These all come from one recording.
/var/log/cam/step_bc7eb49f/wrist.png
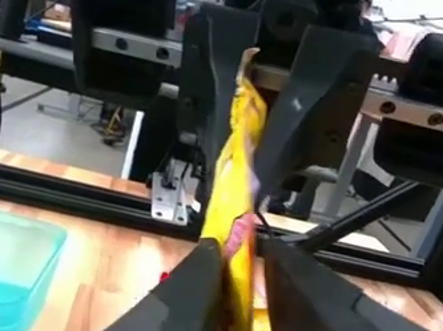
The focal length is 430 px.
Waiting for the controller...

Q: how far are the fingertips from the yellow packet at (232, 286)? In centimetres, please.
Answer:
1.4cm from the fingertips.
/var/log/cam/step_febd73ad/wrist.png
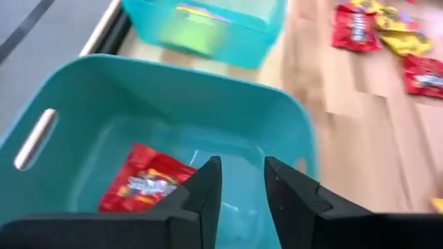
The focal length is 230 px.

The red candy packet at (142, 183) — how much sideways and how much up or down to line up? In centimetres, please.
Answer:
That's 8.3cm left and 6.0cm down.
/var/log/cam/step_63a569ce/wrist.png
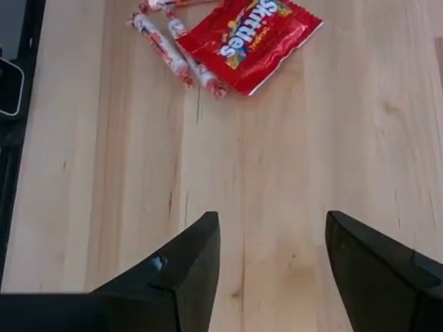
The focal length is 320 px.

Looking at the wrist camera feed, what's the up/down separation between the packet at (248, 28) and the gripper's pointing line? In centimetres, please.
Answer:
It's 7.4cm up.
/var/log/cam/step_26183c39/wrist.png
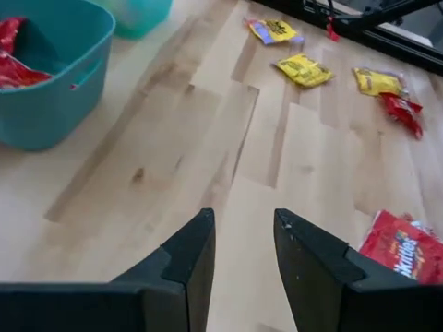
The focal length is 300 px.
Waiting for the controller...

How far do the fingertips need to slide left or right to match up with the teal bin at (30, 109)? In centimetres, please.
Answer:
14.5cm left, approximately.
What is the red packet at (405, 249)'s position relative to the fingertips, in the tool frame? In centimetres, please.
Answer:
Travel 16.9cm right, 11.5cm down and 14.5cm forward.
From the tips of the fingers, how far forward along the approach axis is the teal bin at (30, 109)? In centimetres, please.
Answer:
Around 11.6cm to go.
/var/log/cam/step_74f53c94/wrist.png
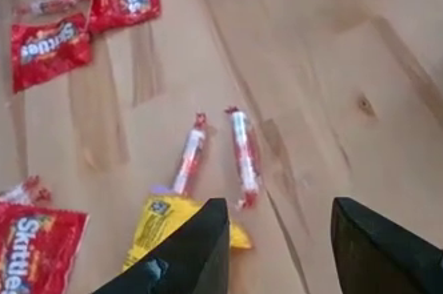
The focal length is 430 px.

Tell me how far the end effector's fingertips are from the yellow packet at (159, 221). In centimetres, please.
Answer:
17.6cm from the fingertips.
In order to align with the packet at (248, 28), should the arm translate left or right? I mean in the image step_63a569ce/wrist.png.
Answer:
Left!
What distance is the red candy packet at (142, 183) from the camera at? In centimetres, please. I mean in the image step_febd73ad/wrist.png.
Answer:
19.9cm from the camera.
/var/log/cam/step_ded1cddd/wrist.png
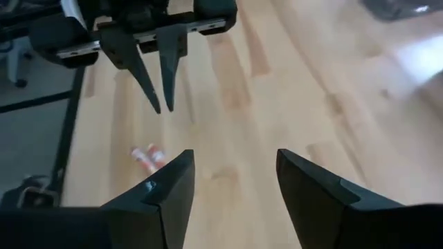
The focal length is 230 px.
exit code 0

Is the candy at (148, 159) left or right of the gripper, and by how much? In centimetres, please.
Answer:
Something like 10.6cm left.
